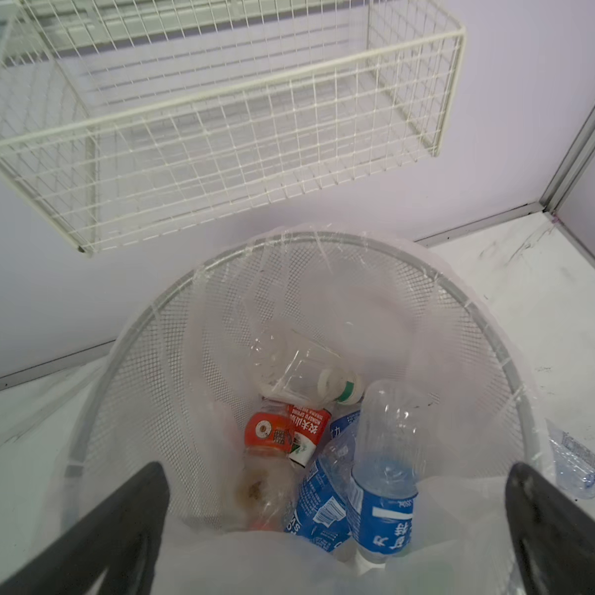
Tool tip moves 9 cm along its heading. Still short of the bin located at (465, 304) afterwards?
[A] No [B] Yes
=> [B] Yes
Lateral offset direction of the bin located at (465, 304) relative to the TCP: left or right?
[A] left [B] right
=> [B] right
